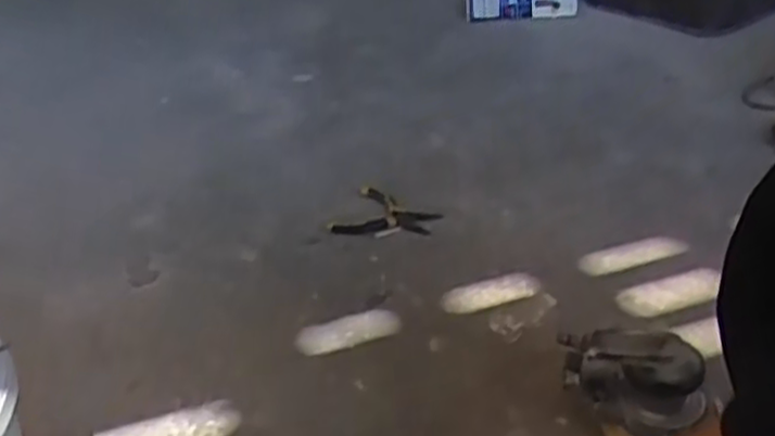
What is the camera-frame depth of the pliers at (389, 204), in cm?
116.7
